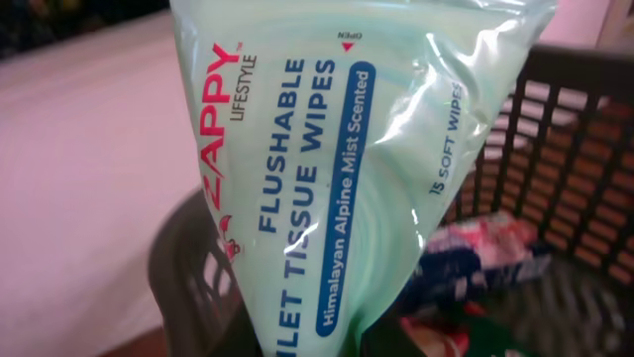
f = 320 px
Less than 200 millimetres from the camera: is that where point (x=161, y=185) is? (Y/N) N
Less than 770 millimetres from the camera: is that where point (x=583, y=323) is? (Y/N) Y
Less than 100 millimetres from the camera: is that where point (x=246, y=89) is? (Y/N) Y
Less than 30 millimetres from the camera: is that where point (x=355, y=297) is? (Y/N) N
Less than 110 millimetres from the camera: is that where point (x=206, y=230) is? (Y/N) N
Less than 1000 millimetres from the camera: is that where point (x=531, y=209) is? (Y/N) Y
